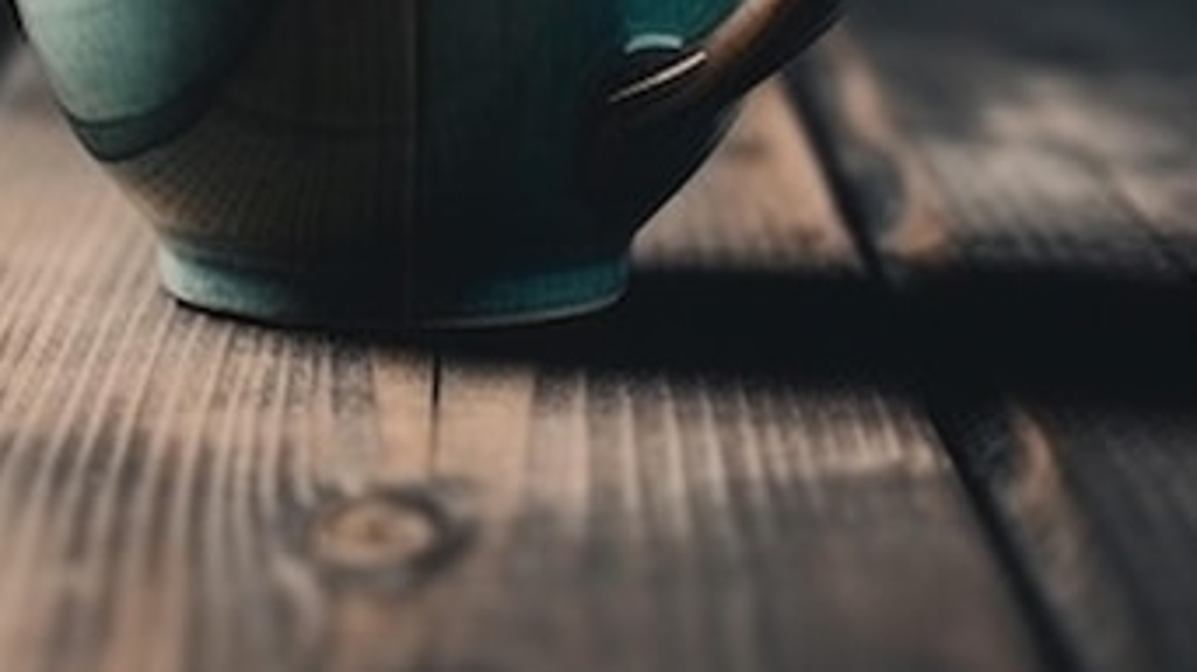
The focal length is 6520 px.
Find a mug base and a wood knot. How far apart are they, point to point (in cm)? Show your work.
Mug base: pixel (376, 306), depth ≈ 68.7 cm
Wood knot: pixel (386, 533), depth ≈ 62.6 cm
Offset in the image plane ≈ 1.6 cm
Depth offset = 68.7 - 62.6 = 6.1 cm
Straight-line distance = √(offset in the image plane² + depth offset²) = √(1.6² + 6.1²) = 6.3 cm
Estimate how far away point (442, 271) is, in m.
0.685
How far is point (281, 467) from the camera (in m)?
0.647
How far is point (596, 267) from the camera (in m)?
0.698
